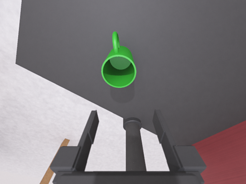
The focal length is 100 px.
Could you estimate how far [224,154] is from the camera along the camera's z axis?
1.459ft

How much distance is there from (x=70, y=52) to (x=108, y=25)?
0.138 metres

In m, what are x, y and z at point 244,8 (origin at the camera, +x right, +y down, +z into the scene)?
(0.287, -0.199, 0.227)

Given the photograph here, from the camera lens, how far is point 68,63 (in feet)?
1.004

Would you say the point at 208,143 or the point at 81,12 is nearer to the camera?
the point at 81,12

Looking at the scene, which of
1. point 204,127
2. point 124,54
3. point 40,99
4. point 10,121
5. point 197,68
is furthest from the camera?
point 10,121

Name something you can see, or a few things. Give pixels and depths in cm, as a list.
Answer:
- mug (118, 65): 30.3 cm

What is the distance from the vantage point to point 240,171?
385 millimetres

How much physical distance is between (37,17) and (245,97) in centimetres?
73.4

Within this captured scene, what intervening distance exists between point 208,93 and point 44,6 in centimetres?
57.0

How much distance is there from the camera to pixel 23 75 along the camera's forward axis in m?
1.005

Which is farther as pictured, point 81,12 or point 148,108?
point 148,108

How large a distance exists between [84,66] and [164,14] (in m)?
0.263

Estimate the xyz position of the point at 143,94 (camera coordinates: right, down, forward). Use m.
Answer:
(0.079, 0.011, 0.370)

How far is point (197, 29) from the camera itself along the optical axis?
0.826 feet

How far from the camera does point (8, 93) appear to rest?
114.1 cm

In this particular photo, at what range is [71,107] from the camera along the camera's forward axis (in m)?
1.259

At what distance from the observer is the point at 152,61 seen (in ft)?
0.982
